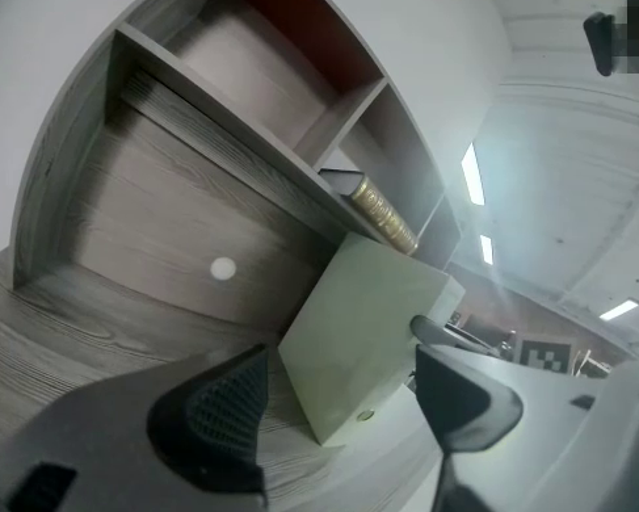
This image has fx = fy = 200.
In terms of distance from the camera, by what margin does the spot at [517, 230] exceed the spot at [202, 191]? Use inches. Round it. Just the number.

78

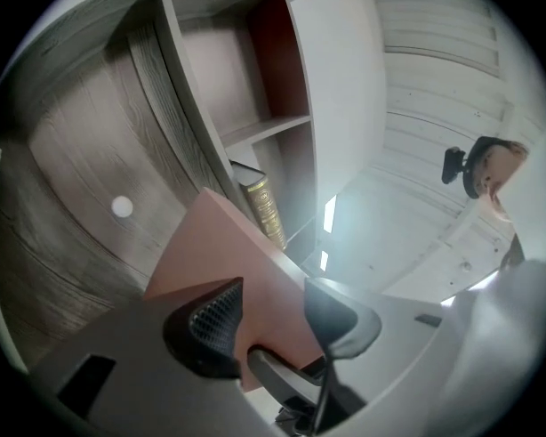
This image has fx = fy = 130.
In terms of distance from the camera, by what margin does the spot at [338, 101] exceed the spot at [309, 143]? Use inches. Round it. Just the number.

6

